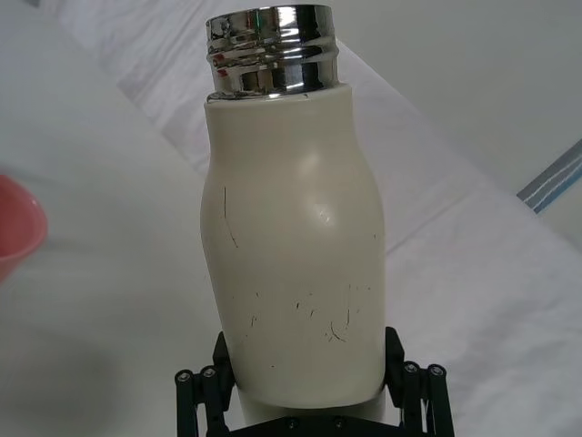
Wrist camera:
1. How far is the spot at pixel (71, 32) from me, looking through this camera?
72.4 centimeters.
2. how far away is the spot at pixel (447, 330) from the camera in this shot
53.8 centimeters.
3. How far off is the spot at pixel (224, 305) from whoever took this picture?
13.9 centimeters.
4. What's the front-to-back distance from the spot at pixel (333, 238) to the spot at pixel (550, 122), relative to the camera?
53.8 centimeters.
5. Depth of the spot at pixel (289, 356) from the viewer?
13.4 centimeters.
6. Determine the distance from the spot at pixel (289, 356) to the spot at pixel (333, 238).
5.0 centimeters.
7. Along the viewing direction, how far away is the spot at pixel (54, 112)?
43.7 centimeters.
